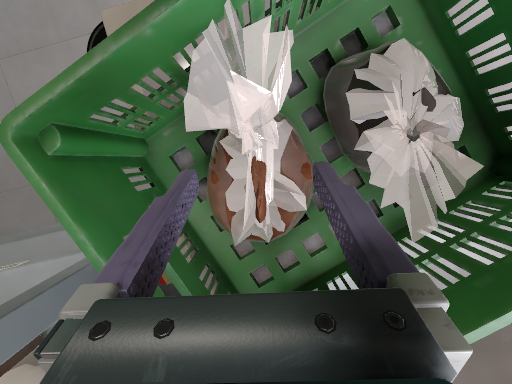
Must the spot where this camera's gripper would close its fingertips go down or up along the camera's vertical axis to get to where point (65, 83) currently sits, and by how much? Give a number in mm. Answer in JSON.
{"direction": "up", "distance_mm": 57}

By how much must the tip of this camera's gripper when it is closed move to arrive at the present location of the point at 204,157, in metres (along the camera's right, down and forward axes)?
(-0.066, -0.034, 0.142)

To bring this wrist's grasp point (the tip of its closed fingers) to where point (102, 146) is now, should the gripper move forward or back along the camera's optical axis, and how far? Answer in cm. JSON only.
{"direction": "forward", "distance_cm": 5.0}

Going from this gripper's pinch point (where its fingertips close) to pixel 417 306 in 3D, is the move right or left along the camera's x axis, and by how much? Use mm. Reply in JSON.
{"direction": "right", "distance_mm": 45}

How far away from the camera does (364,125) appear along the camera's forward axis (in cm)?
25.0

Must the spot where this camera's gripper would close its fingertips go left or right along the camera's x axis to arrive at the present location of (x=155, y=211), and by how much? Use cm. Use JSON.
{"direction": "left", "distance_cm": 4.9}

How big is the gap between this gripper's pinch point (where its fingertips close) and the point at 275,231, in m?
0.12

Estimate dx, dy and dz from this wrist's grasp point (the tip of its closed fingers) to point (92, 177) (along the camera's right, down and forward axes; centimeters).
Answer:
(-13.8, -0.1, 3.4)

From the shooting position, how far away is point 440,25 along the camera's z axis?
0.887 ft

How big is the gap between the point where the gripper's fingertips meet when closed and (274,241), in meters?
0.18

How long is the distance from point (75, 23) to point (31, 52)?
0.26 metres

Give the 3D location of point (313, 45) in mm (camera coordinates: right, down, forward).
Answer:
(69, -177, 287)

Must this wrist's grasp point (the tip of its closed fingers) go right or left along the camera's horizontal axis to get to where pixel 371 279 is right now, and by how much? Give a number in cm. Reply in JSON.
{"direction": "right", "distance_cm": 4.0}

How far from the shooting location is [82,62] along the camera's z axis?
0.481ft

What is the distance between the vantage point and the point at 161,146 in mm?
310

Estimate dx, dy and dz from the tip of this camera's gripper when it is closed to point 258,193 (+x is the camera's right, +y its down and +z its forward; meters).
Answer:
(0.003, 0.012, 0.035)

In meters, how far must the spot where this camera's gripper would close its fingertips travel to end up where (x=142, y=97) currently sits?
0.13

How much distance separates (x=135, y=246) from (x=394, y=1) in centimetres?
37.1

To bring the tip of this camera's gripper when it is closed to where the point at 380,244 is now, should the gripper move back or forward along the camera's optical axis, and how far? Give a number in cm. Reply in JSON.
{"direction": "back", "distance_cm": 8.0}

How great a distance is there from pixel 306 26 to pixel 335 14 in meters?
0.04
